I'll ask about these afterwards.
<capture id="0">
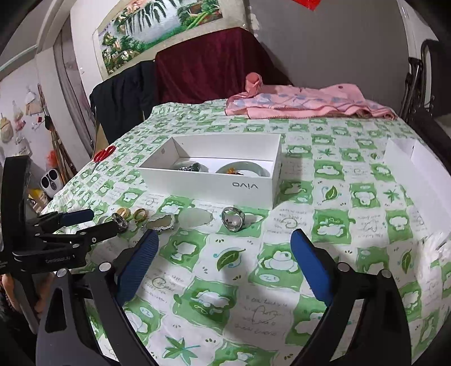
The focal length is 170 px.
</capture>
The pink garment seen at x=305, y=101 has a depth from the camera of 39.2 centimeters.
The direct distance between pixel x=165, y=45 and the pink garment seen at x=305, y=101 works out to 78.9 centimeters.
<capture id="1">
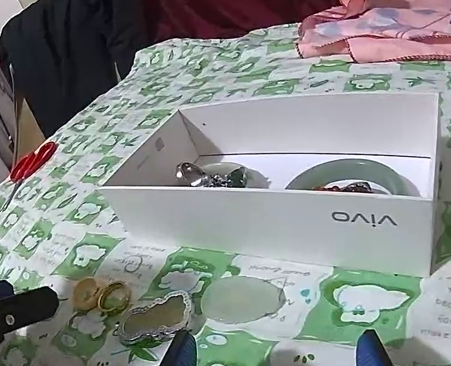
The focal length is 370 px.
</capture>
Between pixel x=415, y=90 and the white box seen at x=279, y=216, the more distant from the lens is pixel x=415, y=90.
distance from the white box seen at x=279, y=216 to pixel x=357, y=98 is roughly 9.5 centimeters
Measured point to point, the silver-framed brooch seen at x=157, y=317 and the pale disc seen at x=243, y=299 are 4.5 centimeters apart.
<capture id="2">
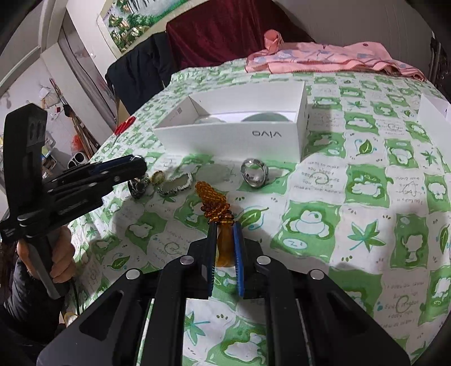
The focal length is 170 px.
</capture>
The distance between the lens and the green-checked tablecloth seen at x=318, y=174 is 13.4 centimeters.
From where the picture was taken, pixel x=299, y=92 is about 17.4 centimeters away.
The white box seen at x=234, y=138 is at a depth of 16.4 centimeters.
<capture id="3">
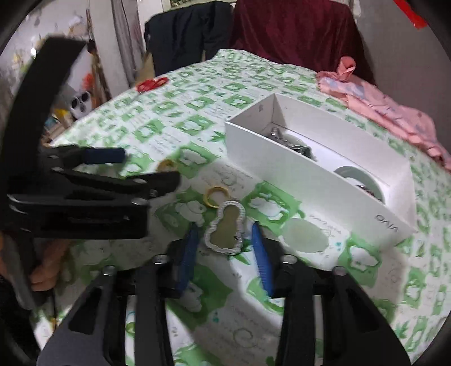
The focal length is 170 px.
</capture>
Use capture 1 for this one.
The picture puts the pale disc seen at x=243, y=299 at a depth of 16.4 centimeters.
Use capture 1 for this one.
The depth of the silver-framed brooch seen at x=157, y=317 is 17.1 centimeters.
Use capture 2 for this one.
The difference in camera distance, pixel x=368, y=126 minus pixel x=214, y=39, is -33.1 centimeters.
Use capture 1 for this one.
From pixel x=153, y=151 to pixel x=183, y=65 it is 39.0 centimeters.
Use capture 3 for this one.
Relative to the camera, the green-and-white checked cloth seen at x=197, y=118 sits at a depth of 22.6 centimeters.
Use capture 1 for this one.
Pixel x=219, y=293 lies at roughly 17.2 centimeters from the camera.
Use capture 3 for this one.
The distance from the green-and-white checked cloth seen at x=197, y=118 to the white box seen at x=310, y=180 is 17.3 centimeters.
